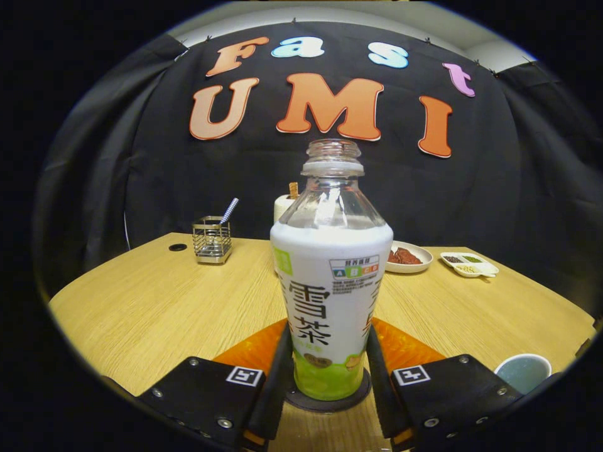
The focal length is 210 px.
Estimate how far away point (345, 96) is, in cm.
56.2
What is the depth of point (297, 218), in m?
0.085
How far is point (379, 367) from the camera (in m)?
0.078
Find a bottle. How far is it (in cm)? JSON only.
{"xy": [330, 295], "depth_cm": 8.3}
